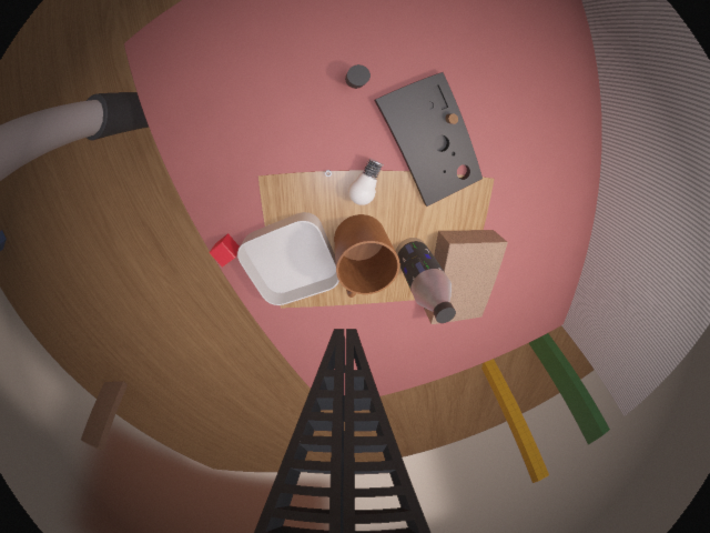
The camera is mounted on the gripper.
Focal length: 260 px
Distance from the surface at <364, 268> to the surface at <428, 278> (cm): 12.8
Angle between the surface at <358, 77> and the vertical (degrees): 90
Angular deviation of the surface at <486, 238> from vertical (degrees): 2
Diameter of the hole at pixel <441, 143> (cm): 2.8
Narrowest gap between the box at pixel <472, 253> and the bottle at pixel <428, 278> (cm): 1.8
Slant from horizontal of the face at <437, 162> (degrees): 0
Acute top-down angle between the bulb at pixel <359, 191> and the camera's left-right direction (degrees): 66
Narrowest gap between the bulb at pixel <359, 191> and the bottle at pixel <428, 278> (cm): 10.8
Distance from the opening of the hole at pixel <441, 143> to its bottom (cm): 1.2
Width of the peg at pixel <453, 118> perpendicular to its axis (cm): 1.6
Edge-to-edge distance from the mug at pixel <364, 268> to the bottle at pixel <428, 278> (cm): 2.6
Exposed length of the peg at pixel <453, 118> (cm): 1.4
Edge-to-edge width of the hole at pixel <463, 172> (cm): 2.7
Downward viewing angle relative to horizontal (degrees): 56
